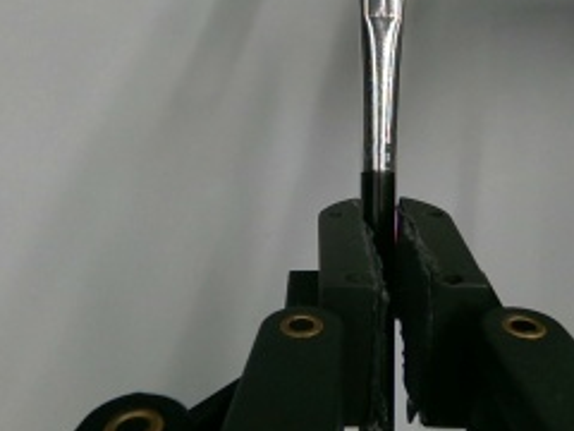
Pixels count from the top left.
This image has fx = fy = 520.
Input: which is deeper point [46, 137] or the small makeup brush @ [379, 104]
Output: point [46, 137]
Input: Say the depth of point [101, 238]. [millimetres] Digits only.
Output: 220
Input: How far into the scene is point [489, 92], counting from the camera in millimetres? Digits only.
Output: 257
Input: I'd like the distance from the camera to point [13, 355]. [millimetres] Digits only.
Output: 198
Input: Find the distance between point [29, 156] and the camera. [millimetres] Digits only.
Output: 240
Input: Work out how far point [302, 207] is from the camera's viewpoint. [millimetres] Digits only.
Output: 226
